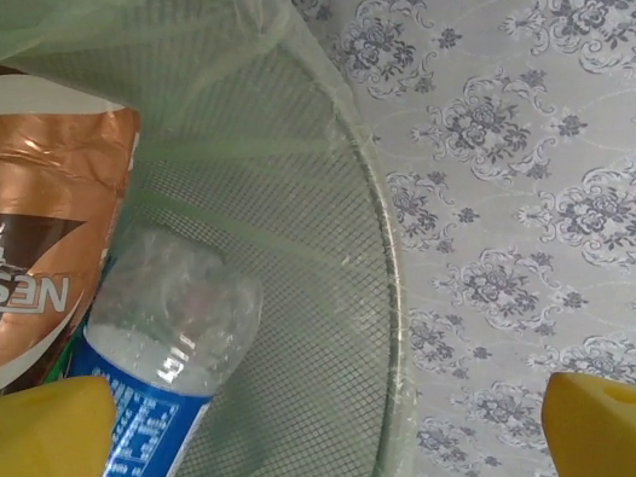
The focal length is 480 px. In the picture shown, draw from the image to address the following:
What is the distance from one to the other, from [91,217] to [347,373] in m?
0.139

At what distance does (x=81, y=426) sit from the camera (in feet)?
0.274

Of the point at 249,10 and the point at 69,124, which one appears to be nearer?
the point at 249,10

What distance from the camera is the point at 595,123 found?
10.15 inches

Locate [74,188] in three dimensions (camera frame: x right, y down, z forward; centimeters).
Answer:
(-8.0, -1.6, 15.5)

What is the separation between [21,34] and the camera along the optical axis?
4.56 inches

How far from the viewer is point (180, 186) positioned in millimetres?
245

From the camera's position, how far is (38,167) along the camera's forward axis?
14.7cm

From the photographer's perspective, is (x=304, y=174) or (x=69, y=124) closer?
(x=69, y=124)

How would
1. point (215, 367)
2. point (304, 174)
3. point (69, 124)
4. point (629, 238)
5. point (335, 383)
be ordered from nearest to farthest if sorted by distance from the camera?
point (69, 124) → point (215, 367) → point (304, 174) → point (335, 383) → point (629, 238)

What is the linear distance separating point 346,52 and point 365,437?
240mm

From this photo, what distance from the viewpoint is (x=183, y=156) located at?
0.225 m

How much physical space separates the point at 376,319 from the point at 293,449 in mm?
77

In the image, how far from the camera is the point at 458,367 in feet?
1.273

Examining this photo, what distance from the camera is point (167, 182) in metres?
0.246

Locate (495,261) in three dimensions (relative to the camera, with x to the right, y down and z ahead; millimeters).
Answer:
(123, 16, 328)

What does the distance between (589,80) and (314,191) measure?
0.165 meters
